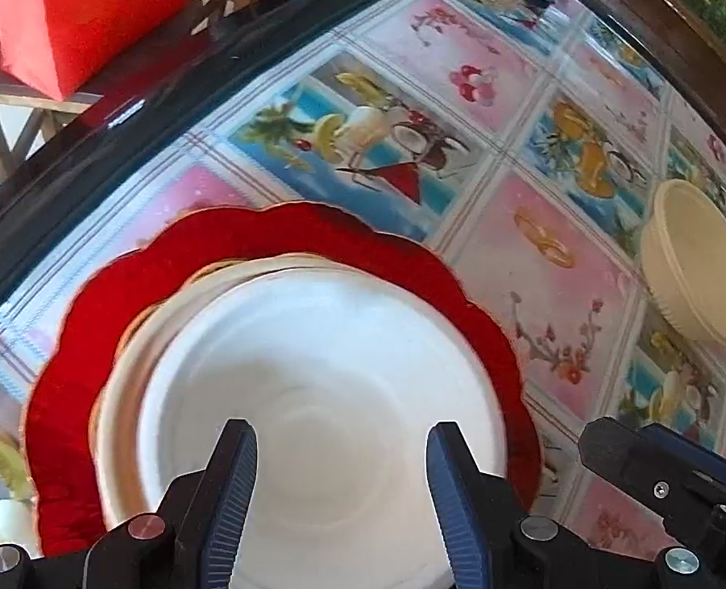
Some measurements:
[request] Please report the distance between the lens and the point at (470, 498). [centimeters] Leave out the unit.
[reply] 8.6
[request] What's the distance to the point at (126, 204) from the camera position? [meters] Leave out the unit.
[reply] 0.221
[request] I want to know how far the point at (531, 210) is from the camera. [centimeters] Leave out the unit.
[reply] 31.6
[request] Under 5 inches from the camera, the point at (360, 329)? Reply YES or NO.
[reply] NO
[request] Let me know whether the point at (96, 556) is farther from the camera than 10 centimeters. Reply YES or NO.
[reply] NO
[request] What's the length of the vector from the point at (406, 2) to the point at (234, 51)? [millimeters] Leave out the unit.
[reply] 176
